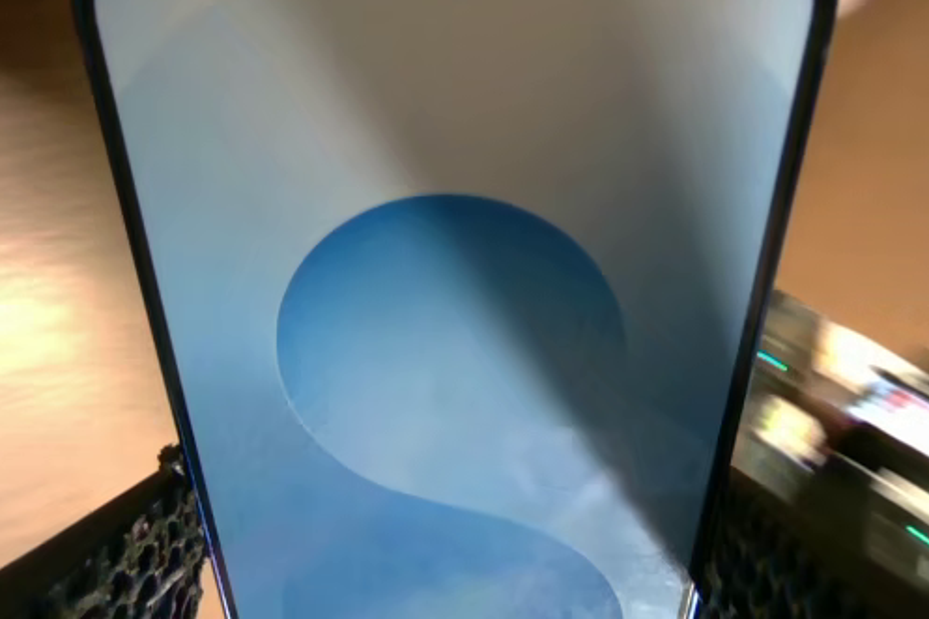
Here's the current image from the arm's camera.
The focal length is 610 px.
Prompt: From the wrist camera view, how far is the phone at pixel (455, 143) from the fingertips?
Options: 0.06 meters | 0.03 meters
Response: 0.06 meters

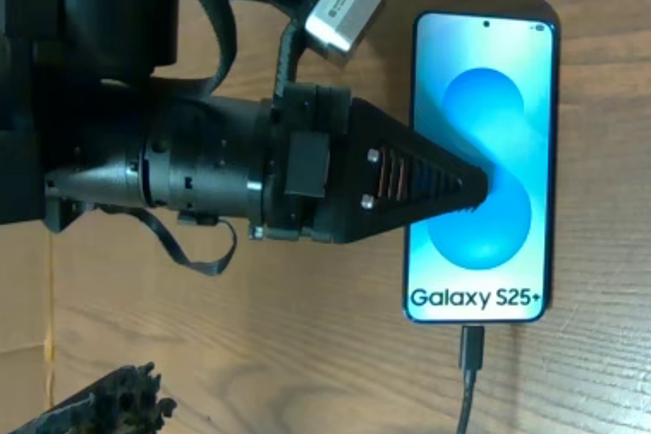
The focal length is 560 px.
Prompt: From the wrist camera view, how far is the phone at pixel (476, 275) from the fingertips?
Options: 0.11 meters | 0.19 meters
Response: 0.19 meters

